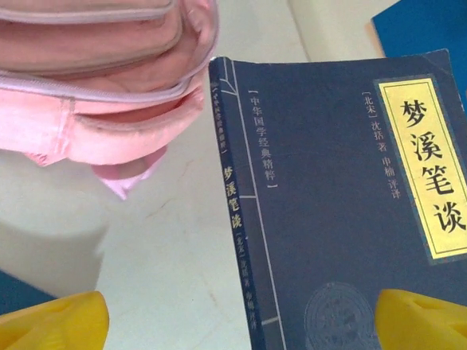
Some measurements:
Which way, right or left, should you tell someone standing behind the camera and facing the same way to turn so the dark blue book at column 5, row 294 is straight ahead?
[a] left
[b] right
[a]

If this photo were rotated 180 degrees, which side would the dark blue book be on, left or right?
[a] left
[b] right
[b]

